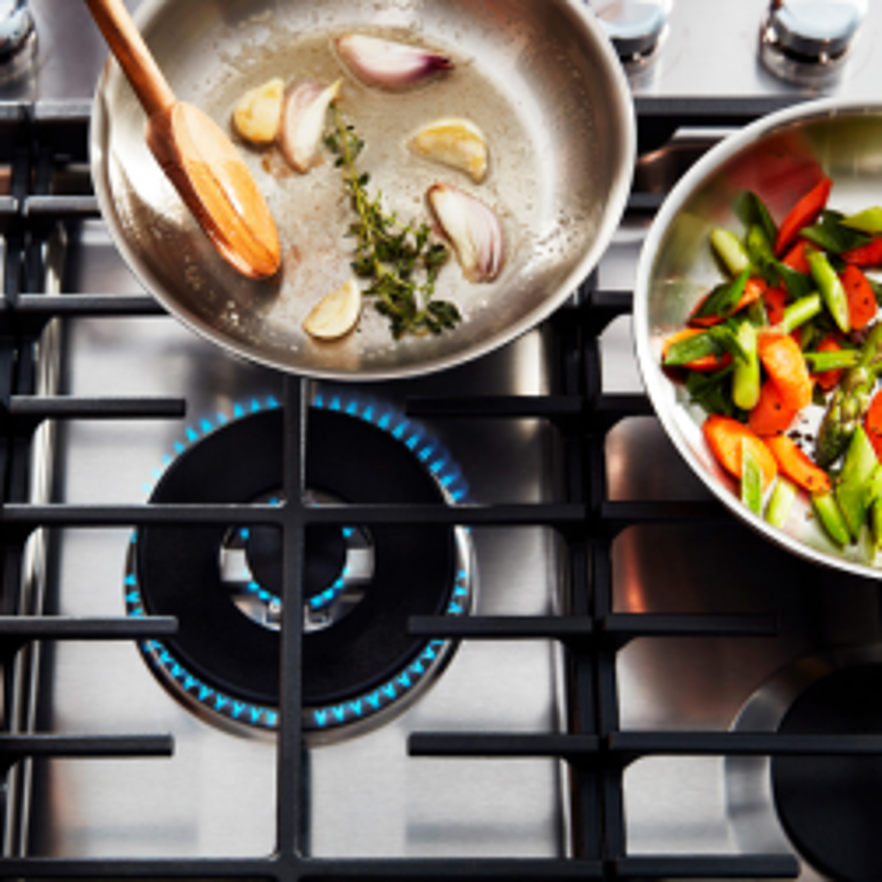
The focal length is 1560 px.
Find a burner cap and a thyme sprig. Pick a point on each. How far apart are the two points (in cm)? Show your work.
Burner cap: at (337, 649), depth ≈ 73.2 cm
Thyme sprig: at (390, 246), depth ≈ 75.9 cm
Difference in the image plane ≈ 19.2 cm
Depth difference = 75.9 − 73.2 = 2.7 cm
Straight-line distance = √(difference in the image plane² + depth difference²) = √(19.2² + 2.7²) = 19.4 cm
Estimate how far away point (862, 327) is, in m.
0.755
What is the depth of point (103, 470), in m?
0.800
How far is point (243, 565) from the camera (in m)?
0.749
